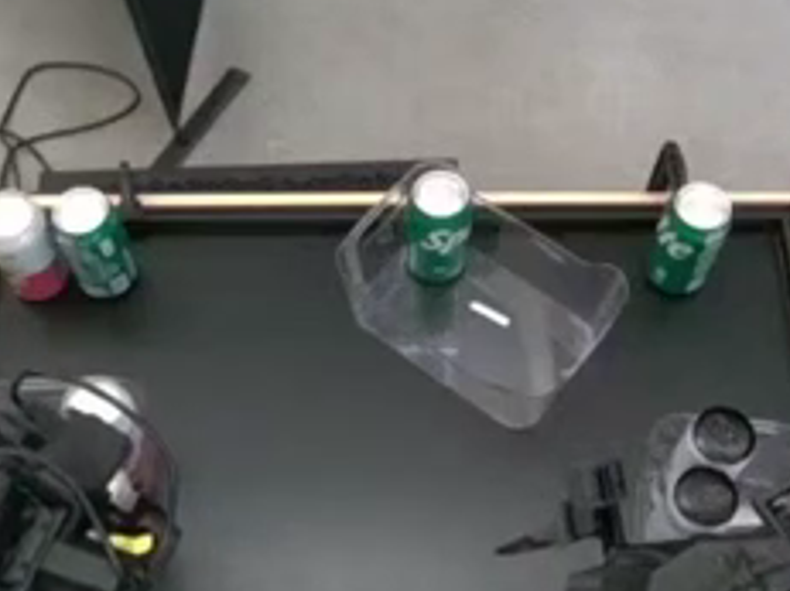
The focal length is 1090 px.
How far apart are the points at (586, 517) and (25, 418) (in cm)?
45.4
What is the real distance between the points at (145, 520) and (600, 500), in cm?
36.2
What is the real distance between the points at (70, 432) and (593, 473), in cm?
39.4
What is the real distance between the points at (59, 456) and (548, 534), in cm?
37.2
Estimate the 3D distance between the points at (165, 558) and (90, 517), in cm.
6.7
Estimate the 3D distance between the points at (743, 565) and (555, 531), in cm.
16.5
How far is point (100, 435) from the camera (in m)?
0.83
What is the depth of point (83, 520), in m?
0.84
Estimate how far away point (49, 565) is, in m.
0.74
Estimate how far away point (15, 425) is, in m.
0.87
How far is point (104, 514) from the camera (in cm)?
87.1
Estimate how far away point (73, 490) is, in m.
0.83
